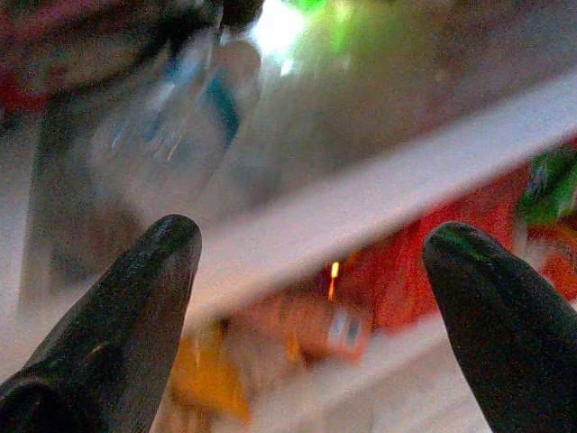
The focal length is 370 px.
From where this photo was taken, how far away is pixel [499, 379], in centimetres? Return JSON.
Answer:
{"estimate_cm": 7.1}
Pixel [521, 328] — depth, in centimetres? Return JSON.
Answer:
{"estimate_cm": 6.5}
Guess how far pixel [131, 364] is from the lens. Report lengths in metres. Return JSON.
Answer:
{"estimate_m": 0.063}
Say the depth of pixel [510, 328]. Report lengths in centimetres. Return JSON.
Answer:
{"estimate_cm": 6.6}
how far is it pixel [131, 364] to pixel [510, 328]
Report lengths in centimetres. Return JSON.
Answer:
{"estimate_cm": 6.8}
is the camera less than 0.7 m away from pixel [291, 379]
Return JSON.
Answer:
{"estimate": true}
